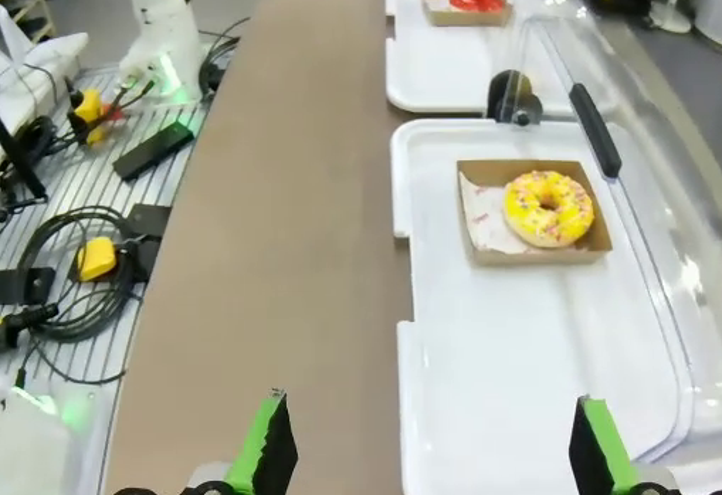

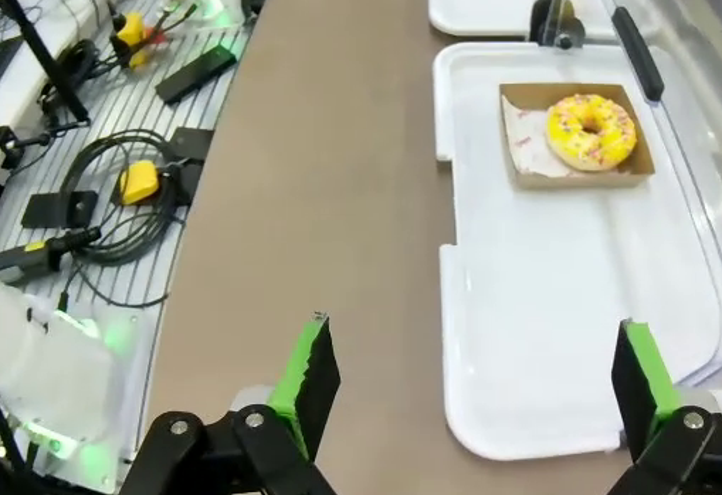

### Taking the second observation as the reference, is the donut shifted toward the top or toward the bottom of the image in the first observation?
Toward the bottom

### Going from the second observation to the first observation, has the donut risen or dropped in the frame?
Dropped

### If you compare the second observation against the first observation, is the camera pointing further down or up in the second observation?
Down

